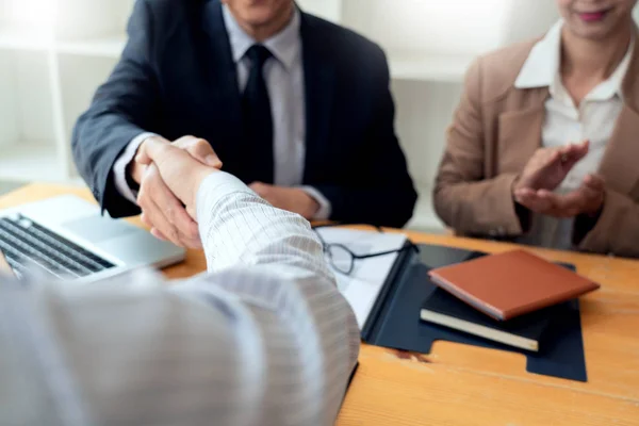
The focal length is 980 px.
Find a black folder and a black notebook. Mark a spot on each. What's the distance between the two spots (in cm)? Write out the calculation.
Black folder: pixel (422, 334), depth ≈ 111.7 cm
Black notebook: pixel (485, 324), depth ≈ 110.7 cm
Gap in the image plane ≈ 7.1 cm
Depth gap = 111.7 - 110.7 = 1.0 cm
Straight-line distance = √(gap in the image plane² + depth gap²) = √(7.1² + 1.0²) = 7.2 cm
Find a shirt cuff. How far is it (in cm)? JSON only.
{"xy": [125, 164], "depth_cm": 121.6}
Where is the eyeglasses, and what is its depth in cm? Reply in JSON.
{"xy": [348, 256], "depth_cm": 128.1}
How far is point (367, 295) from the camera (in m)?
1.17
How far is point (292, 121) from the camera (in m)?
1.58
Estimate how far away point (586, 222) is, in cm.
153.4
